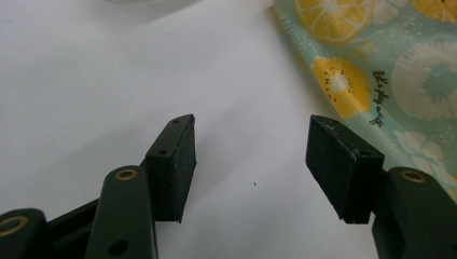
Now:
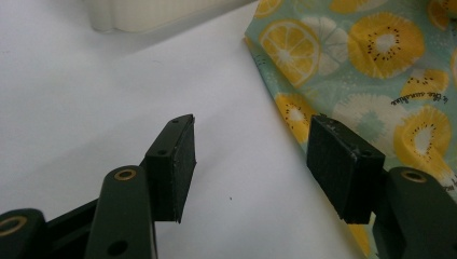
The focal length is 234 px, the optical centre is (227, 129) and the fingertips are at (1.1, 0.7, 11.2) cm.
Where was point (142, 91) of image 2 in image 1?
[157, 67]
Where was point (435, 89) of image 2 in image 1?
out of view
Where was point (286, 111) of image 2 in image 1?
[325, 81]
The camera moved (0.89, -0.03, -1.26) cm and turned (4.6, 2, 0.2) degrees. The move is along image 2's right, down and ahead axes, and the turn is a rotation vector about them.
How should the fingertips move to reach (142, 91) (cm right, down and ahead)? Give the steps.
In image 1: (157, 67)
Lens distortion: small
With the camera's turn undone = (157, 67) rotated by (-4.6, -2, -0.2) degrees = (149, 86)
Disparity in x = 149 - 142 = 7 px, too small to triangulate
Depth by eye ≈ 15.7 cm
Right of the camera = (x - centre x) * depth / focal length = (142 - 227) * 15.7 / 234 = -5.7 cm
Down from the camera = (y - centre y) * depth / focal length = (91 - 129) * 15.7 / 234 = -2.5 cm
From the fingertips = (right, down, depth) - fingertips = (-5.7, -2.5, 15.7) - (1.1, 0.7, 11.2) = (-6.8, -3.2, 4.5) cm
If I closed now, would that point be between the fingertips? no
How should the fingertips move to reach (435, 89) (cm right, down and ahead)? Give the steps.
In image 1: out of view, so can't triangulate
Depth by eye ≈ 14.5 cm
Right of the camera ≈ 13.1 cm
Down from the camera ≈ -2.5 cm
From the fingertips = (right, down, depth) - fingertips = (13.1, -2.5, 14.5) - (1.1, 0.7, 11.2) = (12.0, -3.2, 3.3) cm
If I closed now, would that point be between the fingertips? no
